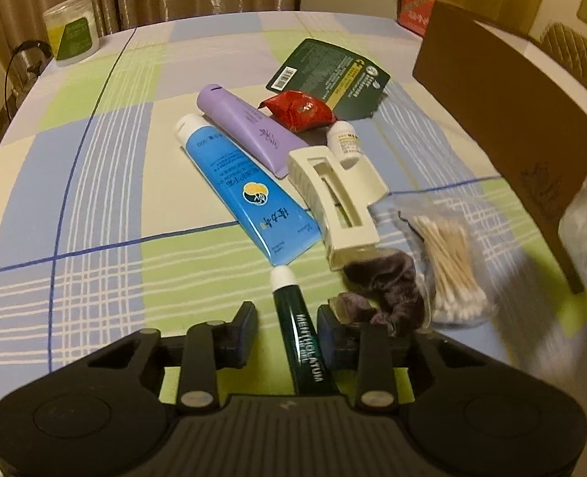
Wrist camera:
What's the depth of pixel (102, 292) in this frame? Somewhere near 16.9 cm.
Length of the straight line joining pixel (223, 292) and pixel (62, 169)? Straight line: 20.0 cm.
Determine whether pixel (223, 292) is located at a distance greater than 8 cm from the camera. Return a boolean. true
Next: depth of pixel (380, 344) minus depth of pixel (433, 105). Around -23.9 cm, I think.
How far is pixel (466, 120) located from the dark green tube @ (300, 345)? Somewhere around 31.5 cm.
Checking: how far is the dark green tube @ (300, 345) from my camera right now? It's about 14.0 cm away.
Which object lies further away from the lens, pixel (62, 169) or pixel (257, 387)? Pixel (62, 169) is further away.
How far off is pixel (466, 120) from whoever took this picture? I'd say 29.9 cm.
